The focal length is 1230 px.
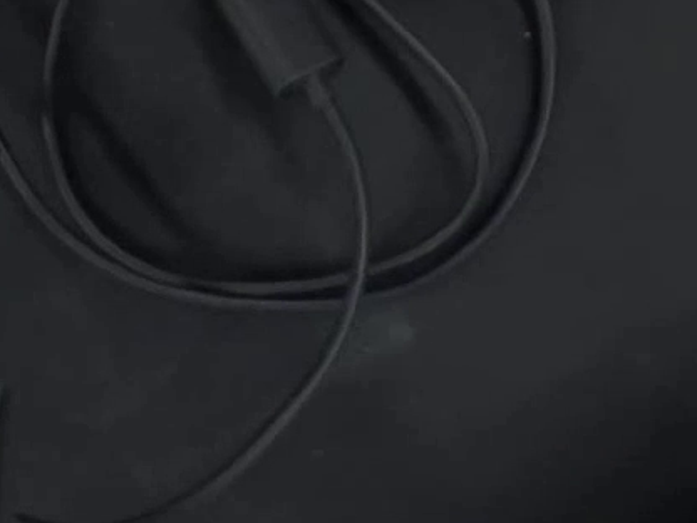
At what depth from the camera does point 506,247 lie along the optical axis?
0.921 feet

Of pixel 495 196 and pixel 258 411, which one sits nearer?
pixel 495 196

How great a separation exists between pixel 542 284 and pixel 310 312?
0.172ft

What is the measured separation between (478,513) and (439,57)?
0.372ft

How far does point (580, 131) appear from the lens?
26.9 centimetres

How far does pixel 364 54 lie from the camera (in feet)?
0.878

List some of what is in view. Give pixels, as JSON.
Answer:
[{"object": "coiled cable", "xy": [278, 34]}]

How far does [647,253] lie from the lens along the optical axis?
0.278 metres

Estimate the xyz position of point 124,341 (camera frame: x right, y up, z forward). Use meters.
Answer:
(-0.056, -0.020, 0.301)

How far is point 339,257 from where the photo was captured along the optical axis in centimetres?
28.6

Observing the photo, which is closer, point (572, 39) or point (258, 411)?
point (572, 39)

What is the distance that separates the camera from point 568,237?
27.9cm

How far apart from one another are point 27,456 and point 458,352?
4.66 inches

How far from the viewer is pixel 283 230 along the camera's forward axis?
285 millimetres

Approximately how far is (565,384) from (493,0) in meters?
0.090

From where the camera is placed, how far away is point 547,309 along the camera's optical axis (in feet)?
0.936

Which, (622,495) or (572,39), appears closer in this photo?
(572,39)

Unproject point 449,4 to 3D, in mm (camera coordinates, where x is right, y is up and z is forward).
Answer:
(20, 53, 262)
